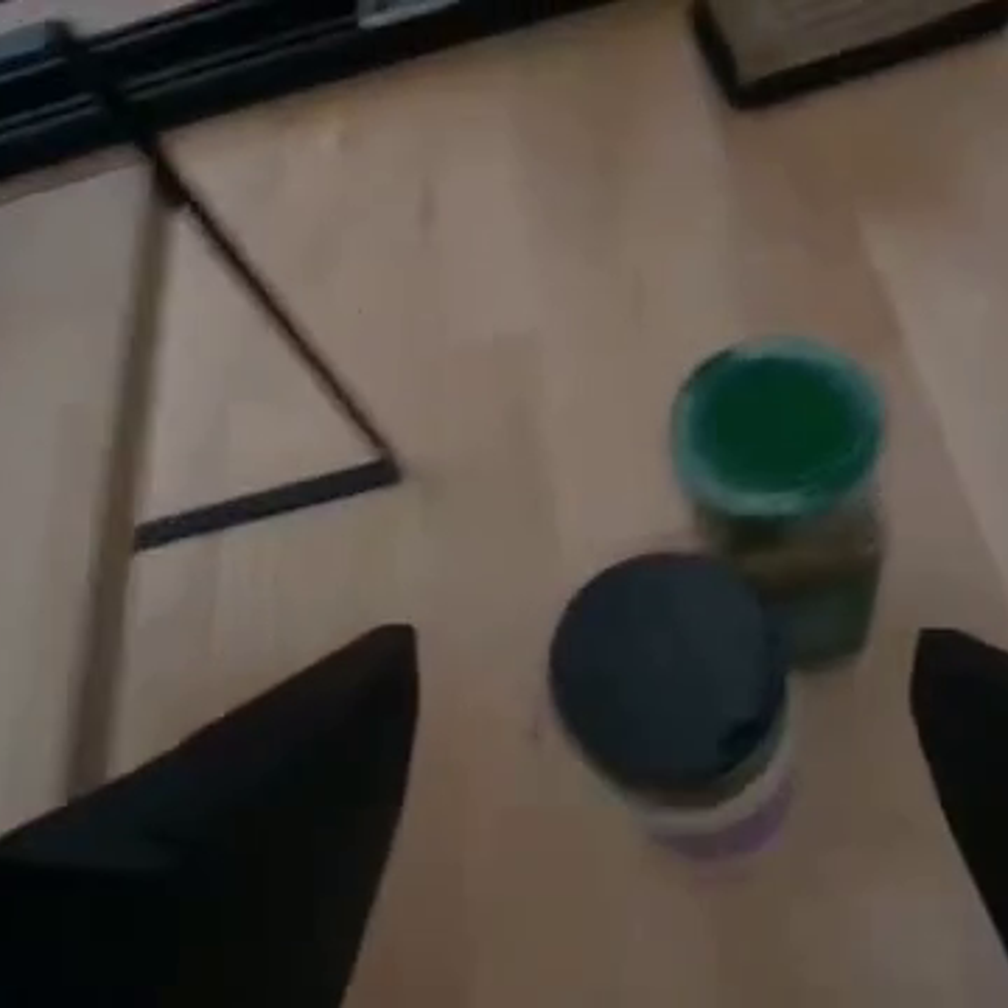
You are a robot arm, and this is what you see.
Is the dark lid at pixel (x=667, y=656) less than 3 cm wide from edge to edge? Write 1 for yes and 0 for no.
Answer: 0
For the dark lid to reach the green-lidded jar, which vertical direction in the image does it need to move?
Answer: up
